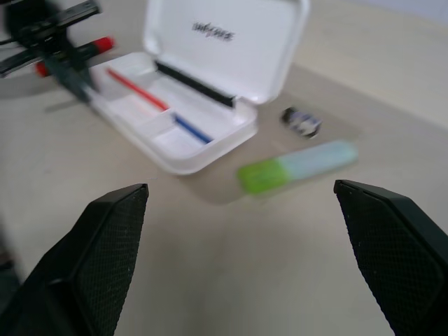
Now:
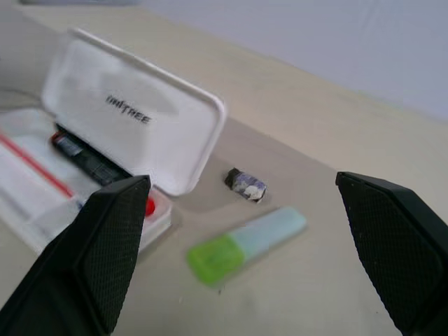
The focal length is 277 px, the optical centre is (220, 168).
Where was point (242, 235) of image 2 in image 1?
[289, 160]
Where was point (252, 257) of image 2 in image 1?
[296, 179]
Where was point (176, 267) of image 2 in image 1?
[231, 181]
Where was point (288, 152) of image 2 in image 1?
[352, 96]
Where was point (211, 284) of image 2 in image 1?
[258, 196]
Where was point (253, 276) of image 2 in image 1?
[296, 195]
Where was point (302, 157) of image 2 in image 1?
[366, 101]
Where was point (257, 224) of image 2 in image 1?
[305, 154]
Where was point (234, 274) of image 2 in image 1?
[279, 191]
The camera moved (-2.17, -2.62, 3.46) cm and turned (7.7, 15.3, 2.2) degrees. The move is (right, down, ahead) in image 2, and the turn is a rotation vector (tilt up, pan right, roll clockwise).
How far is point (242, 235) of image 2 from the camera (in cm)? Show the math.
Same point in image 1: (289, 160)
Lens distortion: small
Corrected for the turn = (289, 160) rotated by (-7.7, -15.3, -2.2) degrees = (214, 196)
Shift in y = 196 - 235 = -39 px
Pixels from centre = 196 - 168 = 28 px
Depth = (focal length * move down - pixels from centre * move ahead) / shift = (277 * (-2.62) - 28 * 3.46) / (-39) = (-725.74 - 96.88) / (-39) = -822.62 / (-39) = 21.1 cm
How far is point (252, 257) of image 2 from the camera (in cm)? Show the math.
Same point in image 1: (296, 179)
Lens distortion: small
Corrected for the turn = (296, 179) rotated by (-7.7, -15.3, -2.2) degrees = (222, 214)
Shift in y = 214 - 257 = -43 px
Pixels from centre = 214 - 168 = 46 px
Depth = (focal length * move down - pixels from centre * move ahead) / shift = (277 * (-2.62) - 46 * 3.46) / (-43) = (-725.74 - 159.16) / (-43) = -884.9 / (-43) = 20.6 cm
